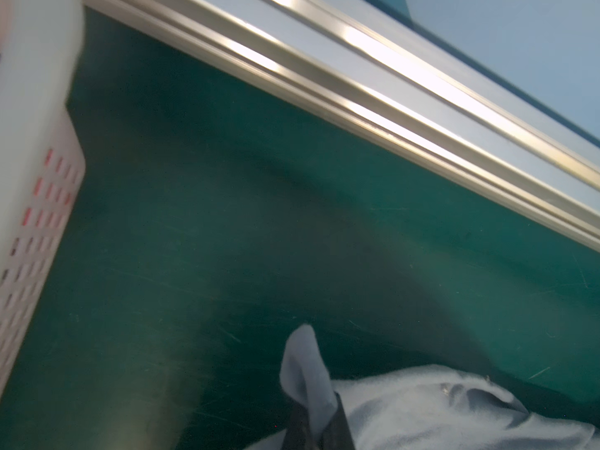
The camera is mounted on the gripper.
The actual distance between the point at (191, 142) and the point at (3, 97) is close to 0.109 metres.
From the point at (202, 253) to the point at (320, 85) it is 0.114 metres.
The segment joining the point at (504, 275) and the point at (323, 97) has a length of 0.211 metres.
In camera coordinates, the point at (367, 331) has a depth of 0.196 metres.
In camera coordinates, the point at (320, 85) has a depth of 0.124 metres.
